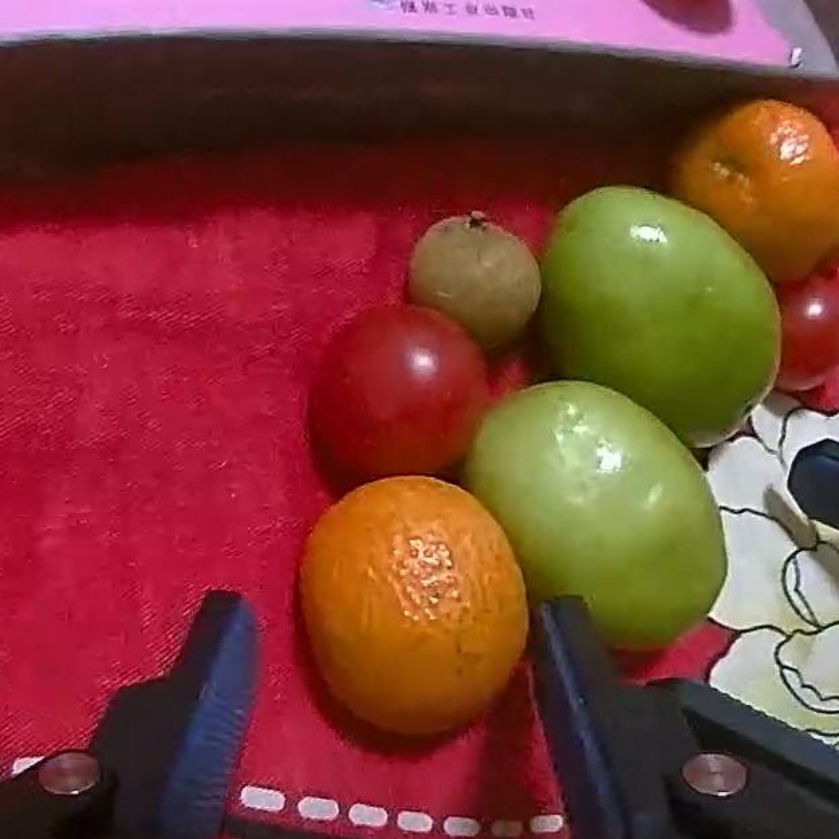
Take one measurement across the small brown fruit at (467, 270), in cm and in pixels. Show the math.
True size ≈ 2.3 cm
Edges: (419, 239), (532, 313)
Size in pixels = √((532 - 419)² + (313 - 239)²) = 135 px
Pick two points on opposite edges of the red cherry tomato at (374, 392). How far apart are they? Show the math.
True size ≈ 2.8 cm
Edges: (311, 392), (487, 392)
Size in pixels = 487 - 311 = 176 px
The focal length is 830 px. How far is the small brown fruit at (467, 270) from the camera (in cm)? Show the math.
Distance from the camera = focal length · true size / size in pixels = 830 · 2.3 / 135 = 14.1 cm
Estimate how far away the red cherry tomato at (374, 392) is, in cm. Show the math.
Distance from the camera = focal length · true size / size in pixels = 830 · 2.8 / 176 = 13.2 cm
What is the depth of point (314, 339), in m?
0.138
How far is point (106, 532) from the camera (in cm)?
11.9
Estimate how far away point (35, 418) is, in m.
0.118
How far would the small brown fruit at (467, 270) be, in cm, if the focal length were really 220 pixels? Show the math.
Distance from the camera = focal length · true size / size in pixels = 220 · 2.3 / 135 = 3.7 cm
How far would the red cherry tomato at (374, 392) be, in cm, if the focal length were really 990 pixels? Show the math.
Distance from the camera = focal length · true size / size in pixels = 990 · 2.8 / 176 = 15.8 cm
